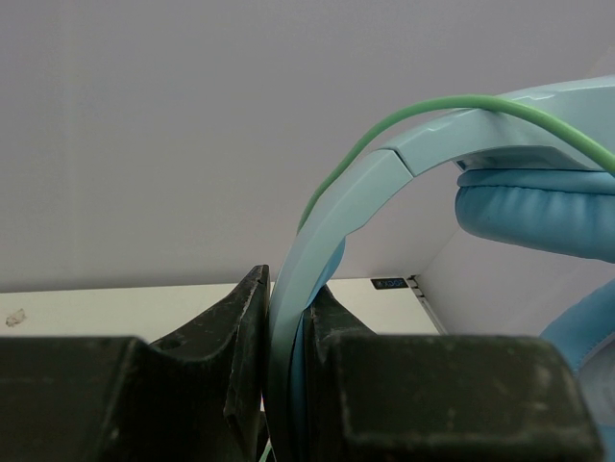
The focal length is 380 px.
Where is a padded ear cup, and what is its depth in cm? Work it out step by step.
Location: (552, 211)
Endpoints: (534, 247), (537, 169)
Apparent size = √((537 - 534)² + (247 - 169)²) = 78 px
Physical size ≈ 2.3 cm
Depth = focal length · physical size / apparent size = 380 · 2.3 / 78 = 11.2 cm
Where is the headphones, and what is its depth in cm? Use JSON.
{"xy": [532, 190], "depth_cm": 11.0}
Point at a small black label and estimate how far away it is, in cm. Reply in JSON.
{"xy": [387, 283], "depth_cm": 95.7}
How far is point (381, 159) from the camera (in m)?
0.100
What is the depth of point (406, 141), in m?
0.099
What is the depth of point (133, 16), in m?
0.407
